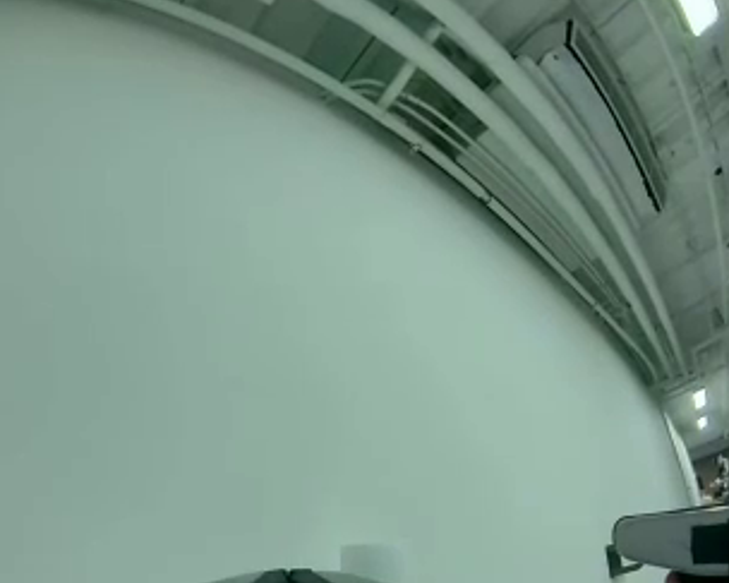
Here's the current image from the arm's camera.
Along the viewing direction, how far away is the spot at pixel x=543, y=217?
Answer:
Approximately 2.069 meters.
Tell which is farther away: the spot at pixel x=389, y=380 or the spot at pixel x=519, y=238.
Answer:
The spot at pixel x=519, y=238.
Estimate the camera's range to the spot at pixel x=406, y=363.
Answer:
Approximately 0.632 meters.
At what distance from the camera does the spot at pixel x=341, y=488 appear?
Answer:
Approximately 0.385 meters.
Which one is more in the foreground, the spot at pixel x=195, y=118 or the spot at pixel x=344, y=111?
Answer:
The spot at pixel x=195, y=118.
